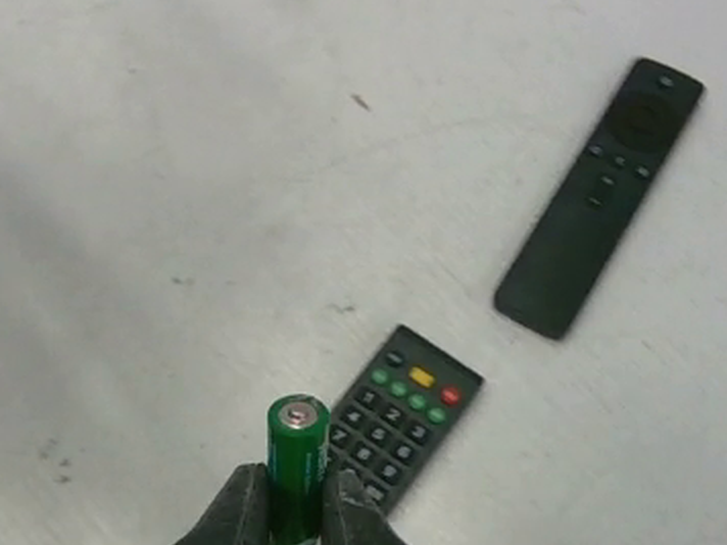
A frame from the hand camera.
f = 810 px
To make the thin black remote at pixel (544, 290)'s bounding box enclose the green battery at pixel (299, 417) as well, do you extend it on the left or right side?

Left

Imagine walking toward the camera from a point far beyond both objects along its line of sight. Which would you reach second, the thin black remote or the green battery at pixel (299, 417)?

The green battery

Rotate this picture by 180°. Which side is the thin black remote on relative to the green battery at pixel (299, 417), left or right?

Left

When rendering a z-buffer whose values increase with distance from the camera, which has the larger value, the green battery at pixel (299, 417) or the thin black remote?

The thin black remote

